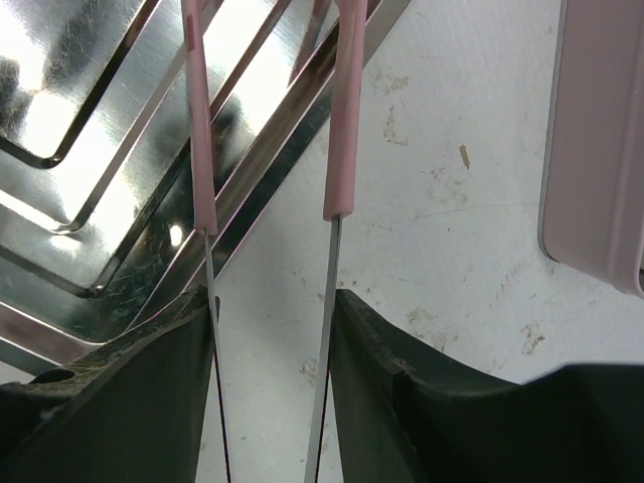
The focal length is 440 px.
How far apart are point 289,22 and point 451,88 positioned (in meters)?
0.083

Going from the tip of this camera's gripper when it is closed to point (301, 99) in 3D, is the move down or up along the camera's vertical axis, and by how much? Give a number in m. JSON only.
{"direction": "up", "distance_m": 0.082}

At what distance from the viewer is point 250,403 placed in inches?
9.40

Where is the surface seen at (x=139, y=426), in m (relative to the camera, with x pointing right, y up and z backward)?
(-0.028, -0.029, -0.065)

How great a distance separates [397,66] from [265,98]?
6.4 centimetres

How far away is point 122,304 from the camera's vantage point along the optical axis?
205 millimetres

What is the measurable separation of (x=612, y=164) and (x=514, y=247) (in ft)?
0.211

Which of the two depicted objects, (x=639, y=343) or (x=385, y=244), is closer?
(x=385, y=244)

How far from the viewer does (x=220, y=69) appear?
0.186 metres

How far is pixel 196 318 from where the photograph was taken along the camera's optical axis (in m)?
0.111

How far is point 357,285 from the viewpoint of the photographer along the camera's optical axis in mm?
234

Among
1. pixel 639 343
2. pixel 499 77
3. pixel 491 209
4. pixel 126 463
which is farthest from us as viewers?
pixel 639 343

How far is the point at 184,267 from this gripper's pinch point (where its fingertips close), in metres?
0.076

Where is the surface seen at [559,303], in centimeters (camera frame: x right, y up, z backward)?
(13.9, -3.6, -26.9)

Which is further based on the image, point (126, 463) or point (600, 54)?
point (600, 54)

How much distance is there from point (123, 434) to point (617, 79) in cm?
22.5

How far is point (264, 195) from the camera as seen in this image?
0.651ft

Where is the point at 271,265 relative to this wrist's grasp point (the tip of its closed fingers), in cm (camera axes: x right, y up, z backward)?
(-0.8, 0.6, -7.0)

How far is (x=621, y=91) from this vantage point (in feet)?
0.635

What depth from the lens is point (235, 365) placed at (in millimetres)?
230

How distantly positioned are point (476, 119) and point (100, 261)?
195 mm

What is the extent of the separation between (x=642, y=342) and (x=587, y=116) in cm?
16.8

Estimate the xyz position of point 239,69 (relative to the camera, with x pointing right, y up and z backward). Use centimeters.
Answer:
(-3.6, 7.5, -18.8)

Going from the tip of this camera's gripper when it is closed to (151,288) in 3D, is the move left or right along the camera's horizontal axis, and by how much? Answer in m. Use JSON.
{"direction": "left", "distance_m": 0.065}

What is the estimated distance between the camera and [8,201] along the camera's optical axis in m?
0.179

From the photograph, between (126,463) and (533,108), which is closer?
(126,463)

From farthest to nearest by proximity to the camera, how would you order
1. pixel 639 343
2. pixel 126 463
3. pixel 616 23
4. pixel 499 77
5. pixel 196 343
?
pixel 639 343 → pixel 499 77 → pixel 616 23 → pixel 196 343 → pixel 126 463
